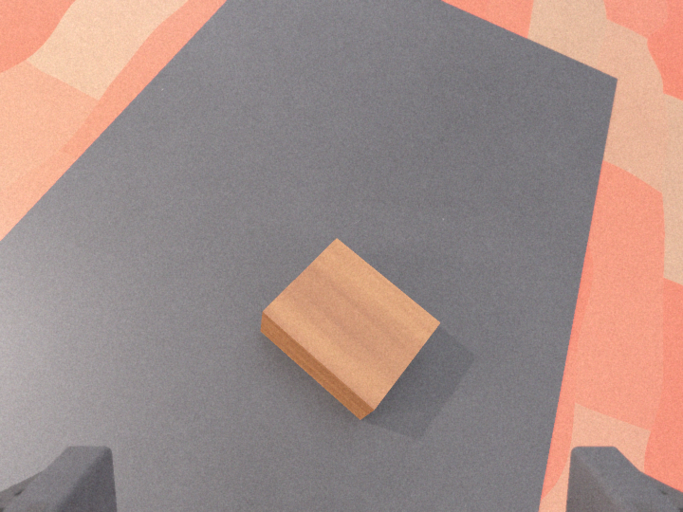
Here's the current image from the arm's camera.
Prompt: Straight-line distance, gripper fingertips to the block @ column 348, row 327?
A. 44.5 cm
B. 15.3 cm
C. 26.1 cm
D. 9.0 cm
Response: D

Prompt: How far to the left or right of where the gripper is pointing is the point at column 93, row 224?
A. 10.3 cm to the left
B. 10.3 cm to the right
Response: A

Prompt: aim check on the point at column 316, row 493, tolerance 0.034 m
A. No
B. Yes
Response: A

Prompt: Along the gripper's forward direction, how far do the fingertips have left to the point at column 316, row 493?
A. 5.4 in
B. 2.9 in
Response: B

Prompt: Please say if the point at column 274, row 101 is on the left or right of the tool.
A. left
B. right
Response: A

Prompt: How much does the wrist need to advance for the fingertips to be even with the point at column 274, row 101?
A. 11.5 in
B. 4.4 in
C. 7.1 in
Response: C

